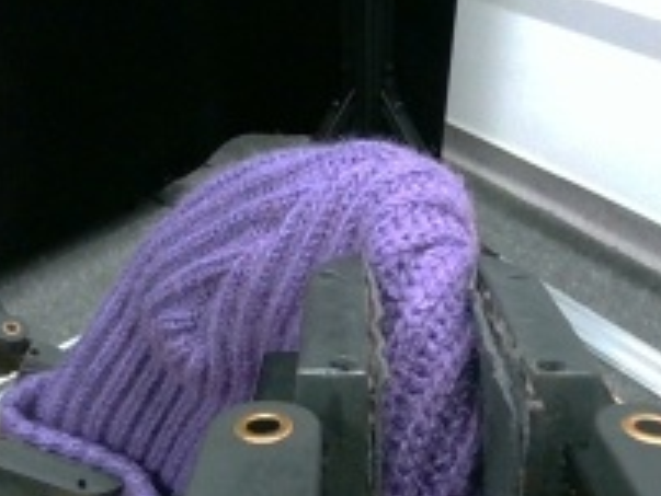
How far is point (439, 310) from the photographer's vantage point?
0.316ft

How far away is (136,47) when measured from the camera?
4.923 ft

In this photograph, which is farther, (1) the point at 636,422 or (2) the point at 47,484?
(2) the point at 47,484

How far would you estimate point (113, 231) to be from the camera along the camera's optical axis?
171.4cm

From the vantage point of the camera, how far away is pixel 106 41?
1.445 m

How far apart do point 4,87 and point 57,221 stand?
0.339m

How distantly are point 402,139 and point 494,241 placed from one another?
0.308 metres

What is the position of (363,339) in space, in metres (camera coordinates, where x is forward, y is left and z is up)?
(0.083, -0.004, -0.011)

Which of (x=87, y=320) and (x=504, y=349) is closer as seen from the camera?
(x=504, y=349)

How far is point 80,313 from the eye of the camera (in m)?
1.495

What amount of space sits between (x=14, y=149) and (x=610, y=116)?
3.925 ft

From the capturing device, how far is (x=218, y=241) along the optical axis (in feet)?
0.525

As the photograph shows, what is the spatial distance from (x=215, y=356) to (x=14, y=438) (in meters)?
0.080

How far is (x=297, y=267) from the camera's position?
0.443ft

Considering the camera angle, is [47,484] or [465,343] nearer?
[465,343]

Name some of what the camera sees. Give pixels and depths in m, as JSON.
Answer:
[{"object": "beanie", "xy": [422, 303], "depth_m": 0.097}]

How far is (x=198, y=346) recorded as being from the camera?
16.3cm

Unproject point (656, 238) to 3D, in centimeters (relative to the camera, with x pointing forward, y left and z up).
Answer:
(148.5, -69.0, 2.0)
